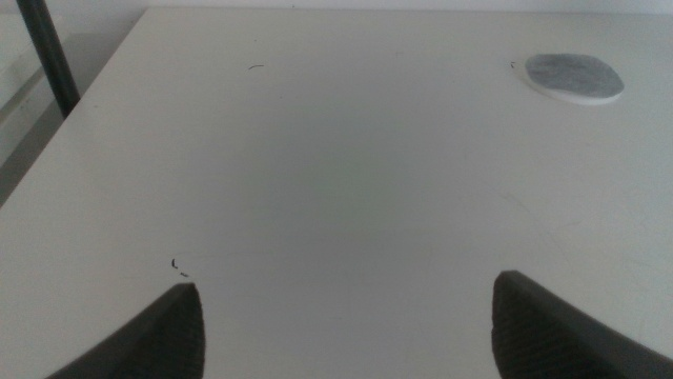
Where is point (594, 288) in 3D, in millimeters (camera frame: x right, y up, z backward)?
(139, -53, -262)

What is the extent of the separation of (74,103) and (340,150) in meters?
0.25

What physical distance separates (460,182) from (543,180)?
5.8cm

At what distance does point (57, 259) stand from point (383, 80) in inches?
11.77

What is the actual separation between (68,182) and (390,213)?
21.9 cm

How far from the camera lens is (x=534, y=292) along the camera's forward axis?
10.1 centimetres

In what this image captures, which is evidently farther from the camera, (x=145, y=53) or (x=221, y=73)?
(x=145, y=53)

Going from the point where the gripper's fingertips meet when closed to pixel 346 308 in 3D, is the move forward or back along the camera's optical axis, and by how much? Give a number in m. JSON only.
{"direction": "forward", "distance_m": 0.132}

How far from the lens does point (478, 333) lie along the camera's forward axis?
241 millimetres

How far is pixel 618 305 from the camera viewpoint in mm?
254

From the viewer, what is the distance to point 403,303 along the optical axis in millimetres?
254

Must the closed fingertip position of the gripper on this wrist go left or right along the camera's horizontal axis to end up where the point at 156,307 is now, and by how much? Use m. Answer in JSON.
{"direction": "left", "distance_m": 0.043}

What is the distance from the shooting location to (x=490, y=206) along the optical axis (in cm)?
31.2

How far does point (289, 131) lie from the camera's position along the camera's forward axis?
0.38 metres

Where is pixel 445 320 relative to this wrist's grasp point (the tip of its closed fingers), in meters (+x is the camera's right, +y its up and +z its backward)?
(0.050, -0.038, -0.127)

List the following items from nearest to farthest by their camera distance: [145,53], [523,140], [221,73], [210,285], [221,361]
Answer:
[221,361], [210,285], [523,140], [221,73], [145,53]

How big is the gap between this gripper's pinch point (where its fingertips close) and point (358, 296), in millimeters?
141

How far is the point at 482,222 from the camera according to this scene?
0.30 meters

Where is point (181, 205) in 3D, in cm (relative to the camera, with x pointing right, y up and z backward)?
(-10.4, -0.9, -30.9)

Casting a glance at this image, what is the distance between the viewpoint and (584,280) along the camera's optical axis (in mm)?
267

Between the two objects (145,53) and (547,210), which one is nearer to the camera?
(547,210)

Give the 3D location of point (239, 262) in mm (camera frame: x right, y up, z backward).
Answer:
(-59, -41, -273)

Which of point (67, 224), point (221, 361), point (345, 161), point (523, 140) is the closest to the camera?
point (221, 361)

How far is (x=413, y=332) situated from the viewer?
0.24m

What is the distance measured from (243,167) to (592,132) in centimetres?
27.4

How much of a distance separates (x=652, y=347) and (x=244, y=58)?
1.329ft

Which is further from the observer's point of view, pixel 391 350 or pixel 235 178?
pixel 235 178
